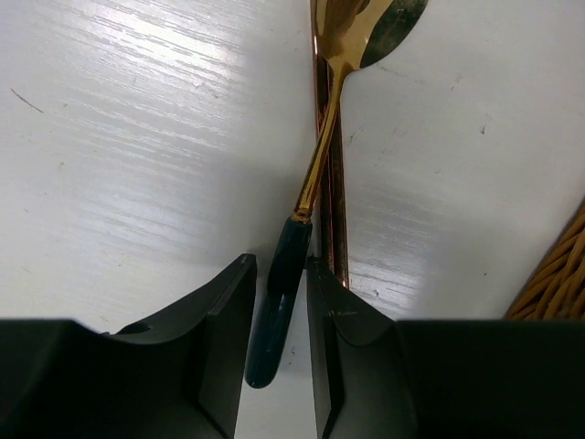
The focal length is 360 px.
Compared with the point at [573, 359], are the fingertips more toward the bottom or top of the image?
top
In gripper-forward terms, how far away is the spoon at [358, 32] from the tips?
approx. 43 millimeters
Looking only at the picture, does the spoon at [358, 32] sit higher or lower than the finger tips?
higher
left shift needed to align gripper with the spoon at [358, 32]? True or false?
false
